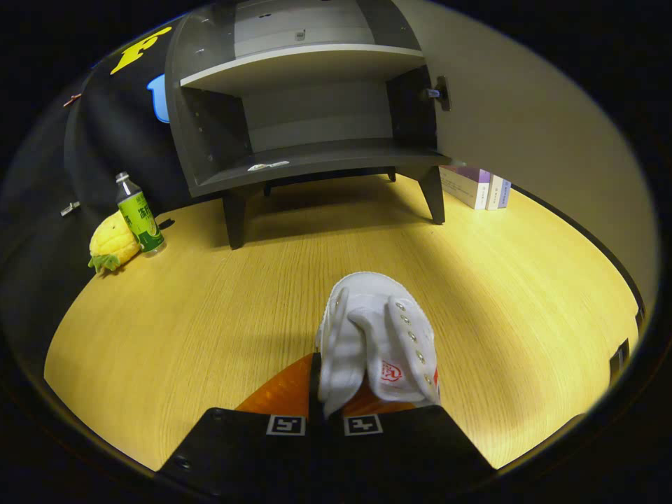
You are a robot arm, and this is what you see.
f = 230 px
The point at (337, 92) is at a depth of 41 cm.
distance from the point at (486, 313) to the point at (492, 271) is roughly 8 cm
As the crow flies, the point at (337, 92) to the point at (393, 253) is 45 cm.
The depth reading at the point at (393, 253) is 30 cm.
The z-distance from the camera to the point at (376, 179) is 62 cm.
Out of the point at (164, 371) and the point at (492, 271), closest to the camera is the point at (164, 371).
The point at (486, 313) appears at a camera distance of 19 cm.
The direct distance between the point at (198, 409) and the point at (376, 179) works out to 67 cm.
